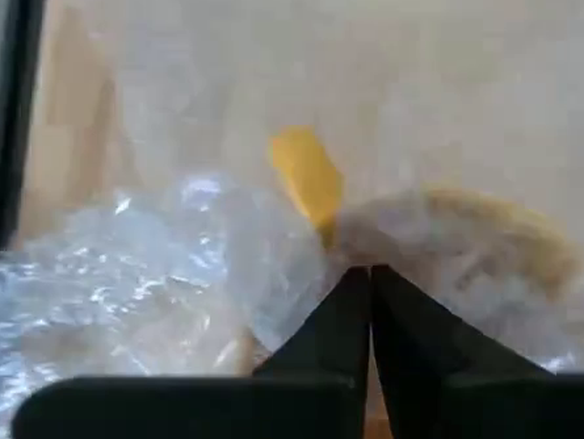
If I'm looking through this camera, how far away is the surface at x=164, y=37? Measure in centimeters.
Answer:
22.4
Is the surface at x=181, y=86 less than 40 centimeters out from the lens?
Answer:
Yes
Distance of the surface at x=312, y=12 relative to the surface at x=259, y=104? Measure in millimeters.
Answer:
55
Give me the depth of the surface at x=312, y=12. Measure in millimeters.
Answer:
216
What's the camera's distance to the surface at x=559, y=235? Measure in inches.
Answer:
7.5
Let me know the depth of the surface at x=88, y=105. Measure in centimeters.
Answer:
22.4
